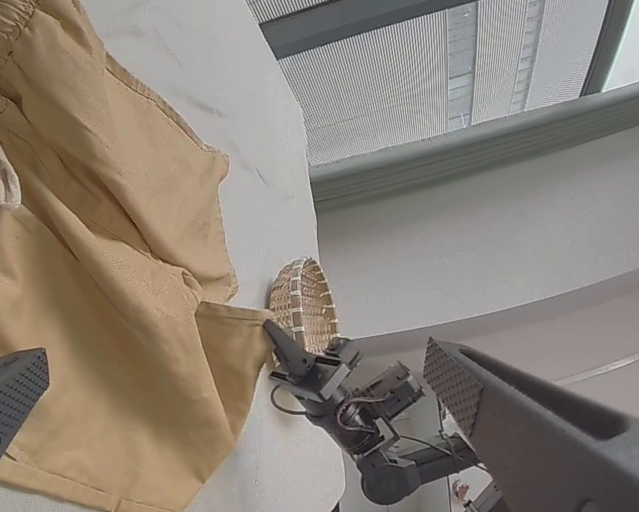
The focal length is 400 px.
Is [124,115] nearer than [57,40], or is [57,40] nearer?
[57,40]

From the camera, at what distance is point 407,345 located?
2420 mm

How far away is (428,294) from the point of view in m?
2.06

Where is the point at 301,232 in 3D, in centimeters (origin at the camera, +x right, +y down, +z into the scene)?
(-5.1, -6.5, 114.0)

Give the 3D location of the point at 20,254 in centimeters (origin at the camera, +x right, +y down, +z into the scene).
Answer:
(-19.4, 0.9, 21.9)

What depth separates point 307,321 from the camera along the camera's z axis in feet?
3.03

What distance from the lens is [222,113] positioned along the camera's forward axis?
0.67 meters

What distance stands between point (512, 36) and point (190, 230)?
1715mm

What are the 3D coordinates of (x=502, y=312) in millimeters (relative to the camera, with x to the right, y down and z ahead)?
(932, 310, 2052)

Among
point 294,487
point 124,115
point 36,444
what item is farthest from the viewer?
point 294,487

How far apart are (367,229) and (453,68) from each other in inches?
37.07

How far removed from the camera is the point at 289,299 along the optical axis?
0.70 metres

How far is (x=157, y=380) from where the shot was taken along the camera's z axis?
33.8 centimetres

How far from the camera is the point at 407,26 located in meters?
1.39

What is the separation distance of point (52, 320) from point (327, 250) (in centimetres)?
197.6

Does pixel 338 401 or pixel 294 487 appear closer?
pixel 338 401

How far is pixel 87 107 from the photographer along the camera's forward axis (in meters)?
0.23

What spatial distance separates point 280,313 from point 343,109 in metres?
1.33

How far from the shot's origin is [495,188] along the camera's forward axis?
2137 millimetres

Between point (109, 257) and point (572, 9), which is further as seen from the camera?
point (572, 9)

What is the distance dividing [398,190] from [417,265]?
0.42 metres

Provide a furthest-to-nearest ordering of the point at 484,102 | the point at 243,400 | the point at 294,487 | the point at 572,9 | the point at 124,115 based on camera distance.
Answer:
1. the point at 484,102
2. the point at 572,9
3. the point at 294,487
4. the point at 243,400
5. the point at 124,115

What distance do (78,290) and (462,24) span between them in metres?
1.67
